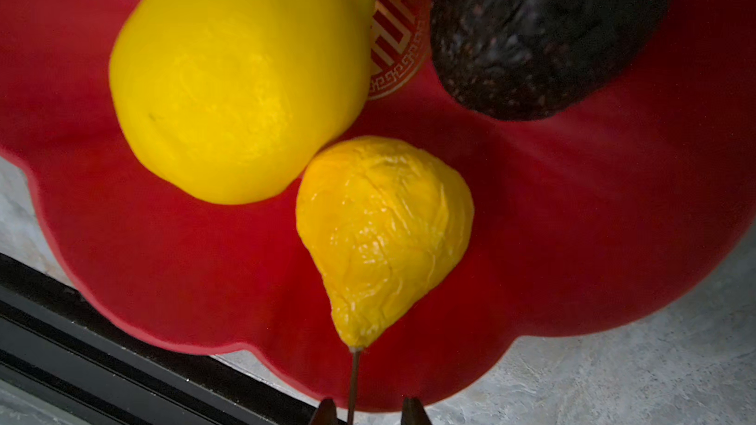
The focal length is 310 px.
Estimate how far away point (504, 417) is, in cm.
15.9
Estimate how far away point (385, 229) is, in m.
0.08
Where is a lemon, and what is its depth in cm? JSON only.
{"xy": [238, 83], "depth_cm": 7.4}
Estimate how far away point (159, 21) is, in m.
0.07
